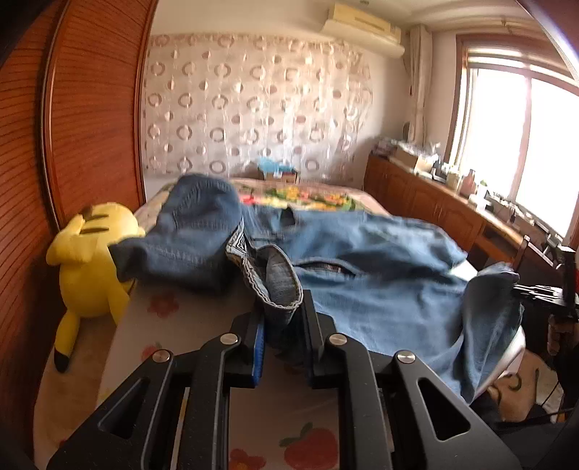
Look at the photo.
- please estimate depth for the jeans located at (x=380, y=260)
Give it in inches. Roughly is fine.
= 12
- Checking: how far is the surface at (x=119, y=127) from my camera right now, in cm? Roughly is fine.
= 69
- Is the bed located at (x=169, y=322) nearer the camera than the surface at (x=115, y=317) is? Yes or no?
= Yes
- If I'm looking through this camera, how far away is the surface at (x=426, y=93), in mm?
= 1452
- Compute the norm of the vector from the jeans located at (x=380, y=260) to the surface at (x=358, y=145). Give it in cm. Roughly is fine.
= 206
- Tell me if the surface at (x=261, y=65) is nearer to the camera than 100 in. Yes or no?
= Yes
